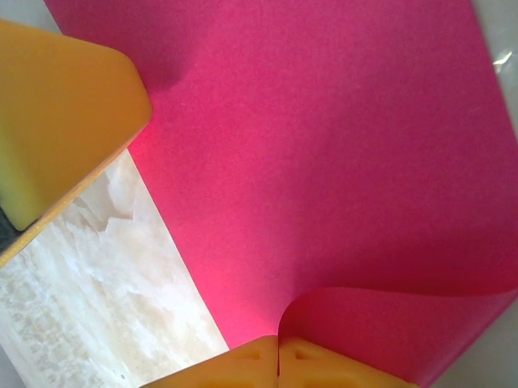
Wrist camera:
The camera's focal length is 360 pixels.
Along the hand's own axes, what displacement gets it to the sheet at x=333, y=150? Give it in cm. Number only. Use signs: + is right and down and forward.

(1.0, -5.4, -0.2)

